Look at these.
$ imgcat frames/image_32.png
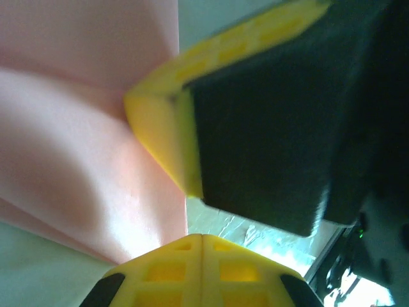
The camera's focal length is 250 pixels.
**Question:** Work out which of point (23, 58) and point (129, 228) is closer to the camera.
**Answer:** point (23, 58)

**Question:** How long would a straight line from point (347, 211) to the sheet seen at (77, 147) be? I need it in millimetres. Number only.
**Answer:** 83

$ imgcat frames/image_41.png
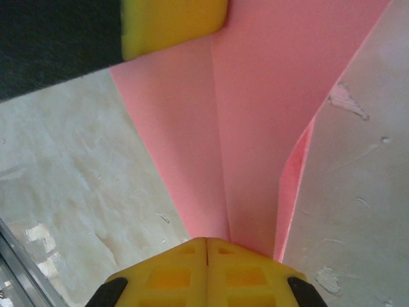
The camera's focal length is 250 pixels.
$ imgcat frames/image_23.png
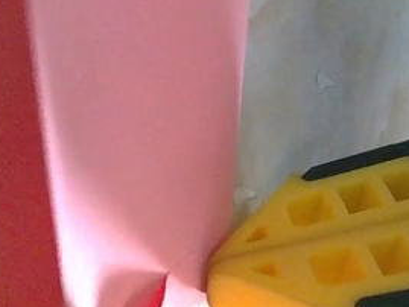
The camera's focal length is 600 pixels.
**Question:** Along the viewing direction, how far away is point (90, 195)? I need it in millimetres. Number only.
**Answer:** 105

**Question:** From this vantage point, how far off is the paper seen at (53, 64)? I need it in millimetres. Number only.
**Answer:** 92

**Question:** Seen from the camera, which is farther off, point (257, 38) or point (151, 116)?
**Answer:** point (257, 38)

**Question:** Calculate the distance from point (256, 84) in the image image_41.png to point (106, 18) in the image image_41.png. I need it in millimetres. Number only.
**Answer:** 47

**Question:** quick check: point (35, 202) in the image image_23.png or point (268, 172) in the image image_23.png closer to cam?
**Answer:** point (35, 202) in the image image_23.png

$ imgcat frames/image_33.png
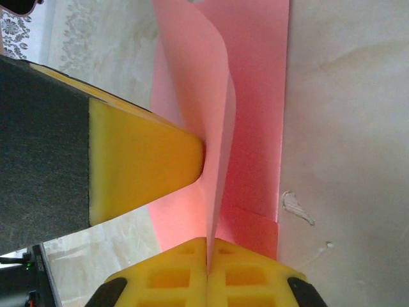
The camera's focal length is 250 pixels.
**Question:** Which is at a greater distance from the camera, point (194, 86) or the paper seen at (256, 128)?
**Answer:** point (194, 86)

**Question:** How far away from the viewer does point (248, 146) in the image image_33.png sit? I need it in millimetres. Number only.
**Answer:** 96

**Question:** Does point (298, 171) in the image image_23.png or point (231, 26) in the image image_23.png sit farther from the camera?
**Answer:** point (298, 171) in the image image_23.png

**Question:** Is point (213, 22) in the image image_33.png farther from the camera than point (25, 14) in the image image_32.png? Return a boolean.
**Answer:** True

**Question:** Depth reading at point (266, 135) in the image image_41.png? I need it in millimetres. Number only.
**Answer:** 82

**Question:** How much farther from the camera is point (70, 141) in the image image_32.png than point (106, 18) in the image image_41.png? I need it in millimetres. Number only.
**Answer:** 20

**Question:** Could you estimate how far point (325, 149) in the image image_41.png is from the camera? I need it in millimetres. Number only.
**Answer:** 73

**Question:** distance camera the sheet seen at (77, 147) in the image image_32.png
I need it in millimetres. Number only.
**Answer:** 78

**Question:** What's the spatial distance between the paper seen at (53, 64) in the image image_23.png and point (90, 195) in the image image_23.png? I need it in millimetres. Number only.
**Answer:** 25

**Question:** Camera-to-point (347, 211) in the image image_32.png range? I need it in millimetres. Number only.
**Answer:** 72

